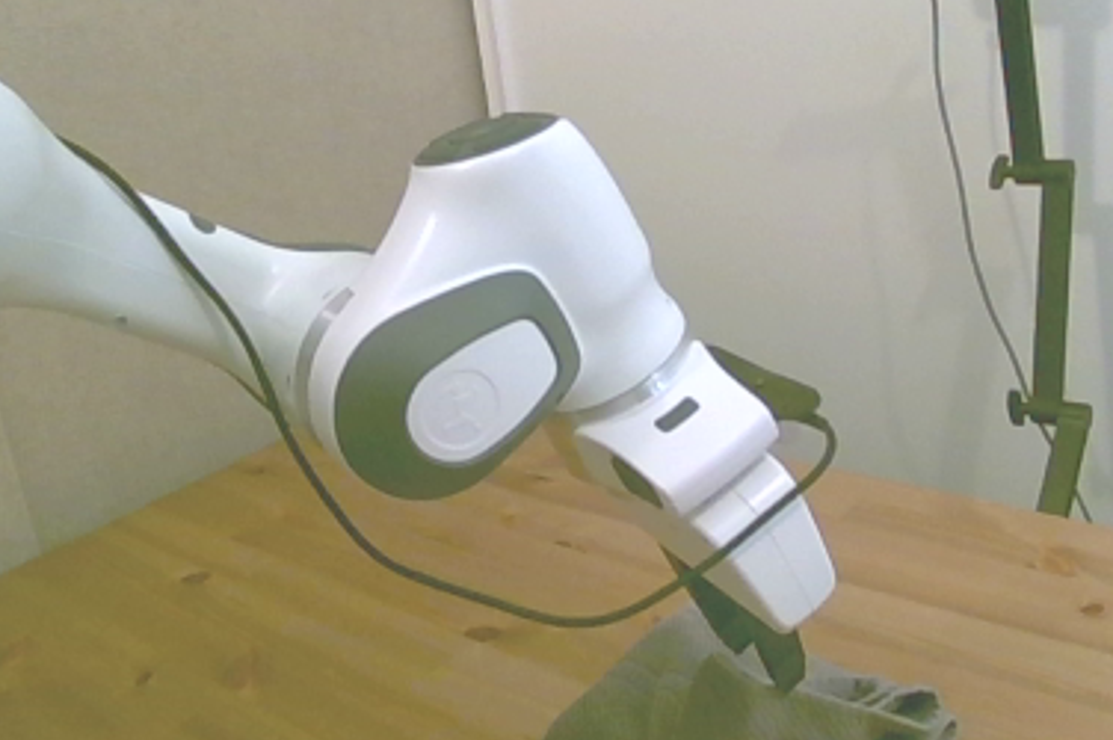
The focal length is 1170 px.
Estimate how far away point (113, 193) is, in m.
0.506
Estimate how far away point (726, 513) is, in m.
0.510
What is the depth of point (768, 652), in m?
0.608
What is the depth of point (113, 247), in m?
0.508
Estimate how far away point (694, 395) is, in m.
0.535
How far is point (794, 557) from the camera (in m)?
0.517
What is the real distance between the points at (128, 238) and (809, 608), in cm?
34.4
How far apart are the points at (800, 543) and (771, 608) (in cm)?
3.1
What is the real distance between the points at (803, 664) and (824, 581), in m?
0.126
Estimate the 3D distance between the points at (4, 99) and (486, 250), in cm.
18.9
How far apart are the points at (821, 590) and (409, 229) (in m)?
0.245
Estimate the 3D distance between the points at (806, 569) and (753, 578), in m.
0.027
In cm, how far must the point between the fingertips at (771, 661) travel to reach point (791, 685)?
2.6
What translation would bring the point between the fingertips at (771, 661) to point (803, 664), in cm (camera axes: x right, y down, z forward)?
1.3, -0.7, -2.5
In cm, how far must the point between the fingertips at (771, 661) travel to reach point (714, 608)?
4.4
